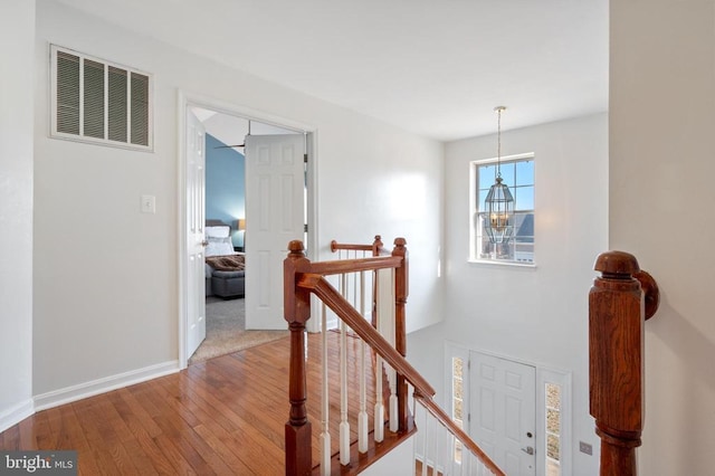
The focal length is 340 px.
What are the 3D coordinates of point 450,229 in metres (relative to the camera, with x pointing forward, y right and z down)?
(5.29, 1.47, -0.13)

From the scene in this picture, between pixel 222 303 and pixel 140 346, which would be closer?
pixel 140 346

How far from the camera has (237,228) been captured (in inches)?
308

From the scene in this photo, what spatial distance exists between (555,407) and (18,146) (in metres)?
5.69

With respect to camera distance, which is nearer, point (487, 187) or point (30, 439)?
point (30, 439)

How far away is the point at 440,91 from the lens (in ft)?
10.8

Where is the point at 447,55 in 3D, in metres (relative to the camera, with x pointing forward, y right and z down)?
(2.62, 0.70, -1.42)

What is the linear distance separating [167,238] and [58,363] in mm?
957

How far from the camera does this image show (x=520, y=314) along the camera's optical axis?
14.8 feet

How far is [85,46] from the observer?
211 cm

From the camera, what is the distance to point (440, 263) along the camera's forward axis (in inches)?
209

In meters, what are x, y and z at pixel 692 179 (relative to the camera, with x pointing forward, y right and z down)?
(0.88, 0.88, -0.15)

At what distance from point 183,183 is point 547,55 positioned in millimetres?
2954

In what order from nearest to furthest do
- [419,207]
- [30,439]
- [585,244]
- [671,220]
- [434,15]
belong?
[671,220] < [30,439] < [434,15] < [585,244] < [419,207]

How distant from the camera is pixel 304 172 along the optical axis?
3.49 m

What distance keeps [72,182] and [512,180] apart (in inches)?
188

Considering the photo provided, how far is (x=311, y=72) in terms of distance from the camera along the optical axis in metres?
2.90

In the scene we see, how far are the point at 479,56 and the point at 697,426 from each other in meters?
2.62

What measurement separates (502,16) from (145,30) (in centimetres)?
237

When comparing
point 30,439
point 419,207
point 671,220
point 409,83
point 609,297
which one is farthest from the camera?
point 419,207

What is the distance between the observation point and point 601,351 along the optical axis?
0.63 metres

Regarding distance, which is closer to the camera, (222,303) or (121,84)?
(121,84)

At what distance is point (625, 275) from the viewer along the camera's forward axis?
2.03 feet
